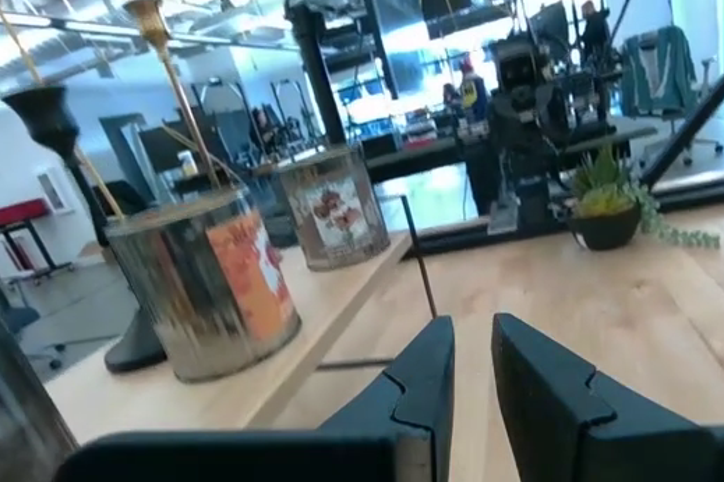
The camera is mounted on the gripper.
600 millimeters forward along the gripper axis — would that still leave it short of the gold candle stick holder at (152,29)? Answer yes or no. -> No.
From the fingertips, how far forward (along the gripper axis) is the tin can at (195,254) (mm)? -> The along-axis distance from the fingertips to the tin can at (195,254) works out to 106 millimeters.
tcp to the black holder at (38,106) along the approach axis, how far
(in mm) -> Only counting the approach direction, the black holder at (38,106) is forward of the fingertip plane by 158 millimeters.
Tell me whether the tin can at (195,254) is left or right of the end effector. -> To reach the tin can at (195,254), the hand has to go left.
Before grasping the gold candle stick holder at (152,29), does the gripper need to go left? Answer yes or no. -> Yes.
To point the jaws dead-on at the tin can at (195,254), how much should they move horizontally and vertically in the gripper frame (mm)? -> The alignment correction needed for the tin can at (195,254) in the tool frame is 121 millimeters to the left and 20 millimeters down.
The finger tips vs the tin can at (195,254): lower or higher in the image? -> In the image, the finger tips appear lower than the tin can at (195,254).
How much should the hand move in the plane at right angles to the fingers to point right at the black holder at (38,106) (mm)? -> In the wrist camera view, aligning the jaws with the black holder at (38,106) takes a move of 221 millimeters to the left and 46 millimeters up.
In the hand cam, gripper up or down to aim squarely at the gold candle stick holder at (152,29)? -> To face the gold candle stick holder at (152,29) head-on, the arm should shift in its camera frame up.
